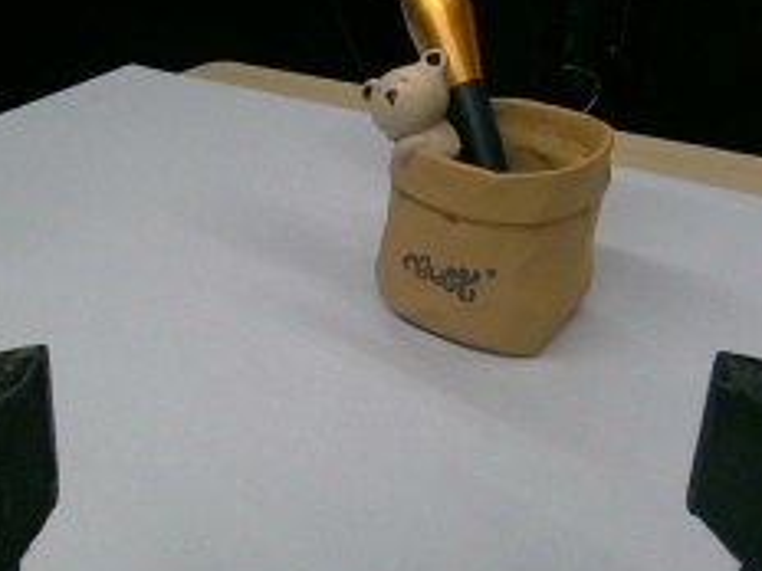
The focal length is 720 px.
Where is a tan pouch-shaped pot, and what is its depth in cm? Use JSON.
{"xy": [484, 264], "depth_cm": 25.2}
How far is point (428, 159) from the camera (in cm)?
24.7
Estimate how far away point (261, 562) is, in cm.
21.2
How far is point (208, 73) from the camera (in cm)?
68.4
